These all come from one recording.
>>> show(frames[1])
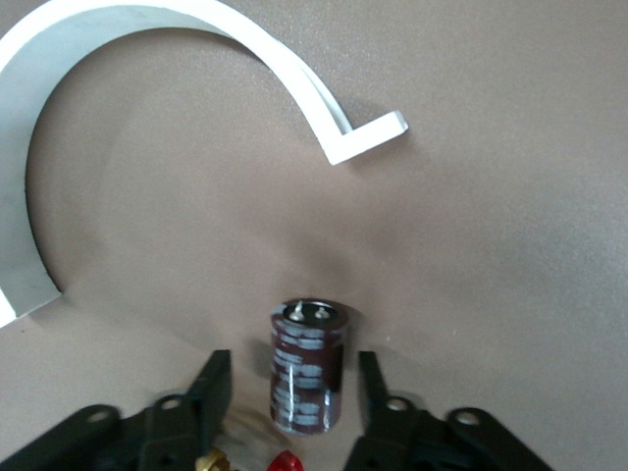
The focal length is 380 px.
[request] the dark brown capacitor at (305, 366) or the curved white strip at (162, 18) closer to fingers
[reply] the dark brown capacitor
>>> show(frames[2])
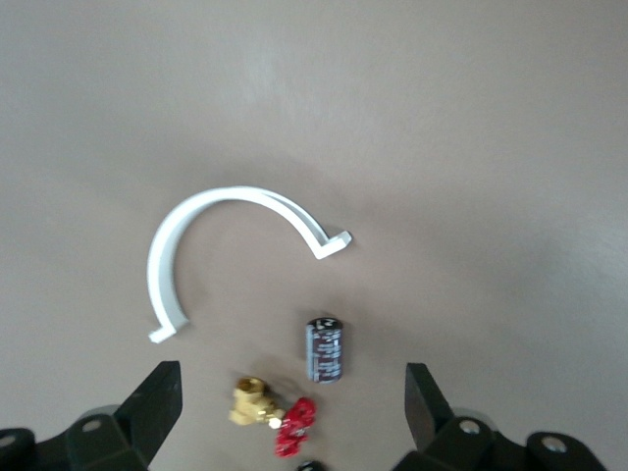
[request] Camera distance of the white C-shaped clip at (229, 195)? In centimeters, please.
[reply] 30.1 cm
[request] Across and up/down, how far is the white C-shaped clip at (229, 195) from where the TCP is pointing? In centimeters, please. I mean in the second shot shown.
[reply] 5.9 cm left and 8.5 cm up
